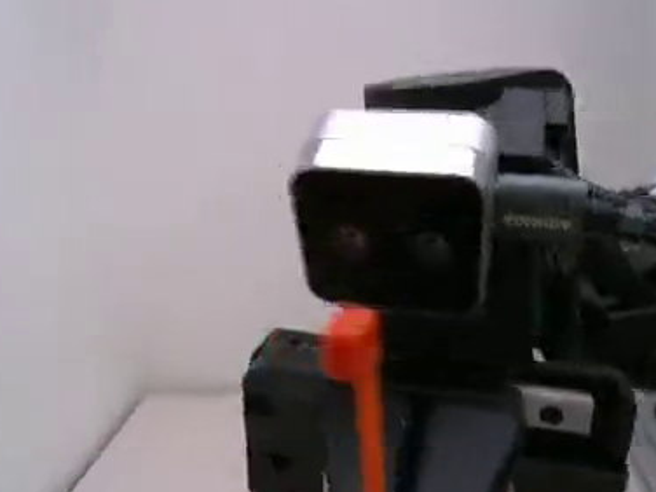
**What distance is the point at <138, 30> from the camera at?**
Roughly 35.5 in from the viewpoint.

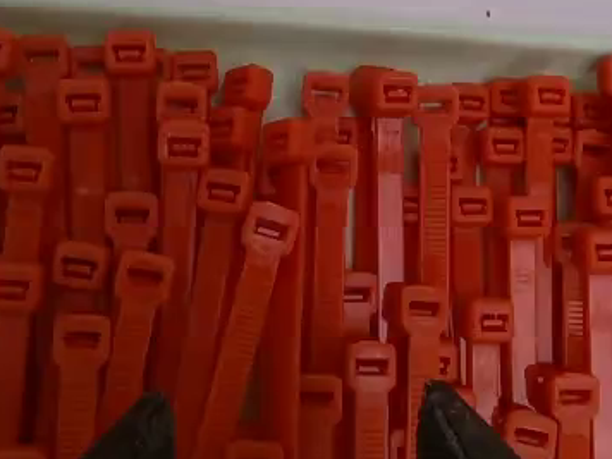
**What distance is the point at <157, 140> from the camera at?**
Roughly 4.9 in from the viewpoint.

